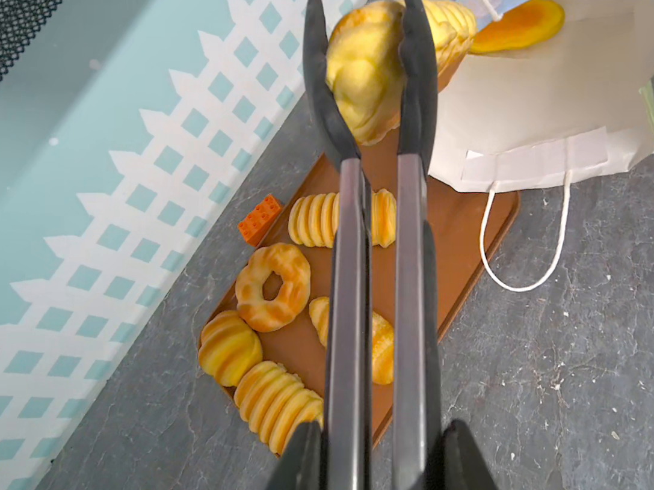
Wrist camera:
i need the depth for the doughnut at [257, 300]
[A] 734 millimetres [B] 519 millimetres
B
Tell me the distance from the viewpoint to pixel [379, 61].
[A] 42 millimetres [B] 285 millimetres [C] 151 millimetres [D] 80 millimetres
C
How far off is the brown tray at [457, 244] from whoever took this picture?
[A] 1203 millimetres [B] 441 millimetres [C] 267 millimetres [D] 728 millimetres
B
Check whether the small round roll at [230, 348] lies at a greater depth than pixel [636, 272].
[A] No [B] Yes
B
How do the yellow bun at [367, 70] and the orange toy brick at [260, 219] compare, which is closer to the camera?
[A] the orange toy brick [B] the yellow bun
B
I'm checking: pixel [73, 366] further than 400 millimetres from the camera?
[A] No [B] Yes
B
